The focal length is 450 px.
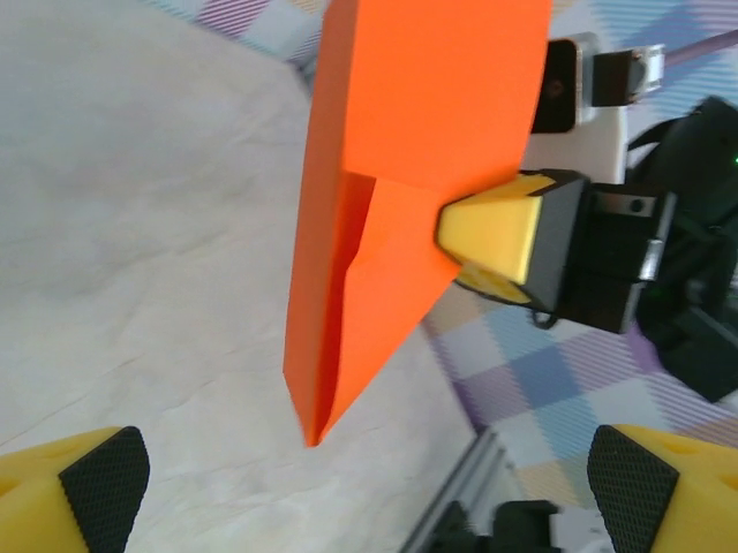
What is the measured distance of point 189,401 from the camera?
36.6cm

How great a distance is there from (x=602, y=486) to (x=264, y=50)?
0.83 m

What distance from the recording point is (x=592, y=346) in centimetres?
69.1

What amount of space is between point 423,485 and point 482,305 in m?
0.32

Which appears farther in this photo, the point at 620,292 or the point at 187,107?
the point at 187,107

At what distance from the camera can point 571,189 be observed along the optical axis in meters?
0.18

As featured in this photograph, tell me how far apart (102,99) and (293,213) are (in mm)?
248

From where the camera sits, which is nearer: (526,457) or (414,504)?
(414,504)

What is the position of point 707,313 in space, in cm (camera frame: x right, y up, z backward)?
(19.8, -2.1, -25.7)

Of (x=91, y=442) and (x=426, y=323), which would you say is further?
(x=426, y=323)

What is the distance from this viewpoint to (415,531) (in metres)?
0.51

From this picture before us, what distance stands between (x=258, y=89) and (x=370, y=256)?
61.7 cm

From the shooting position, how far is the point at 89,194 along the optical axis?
14.90 inches

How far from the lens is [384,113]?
14.6cm

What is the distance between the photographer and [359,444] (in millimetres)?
501

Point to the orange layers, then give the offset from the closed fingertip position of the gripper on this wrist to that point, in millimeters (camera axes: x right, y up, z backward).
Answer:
[404, 173], offset (13, 71, -61)

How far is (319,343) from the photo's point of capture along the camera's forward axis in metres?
0.15

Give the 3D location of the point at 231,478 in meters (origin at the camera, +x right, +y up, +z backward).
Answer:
(-0.106, -0.163, -0.365)
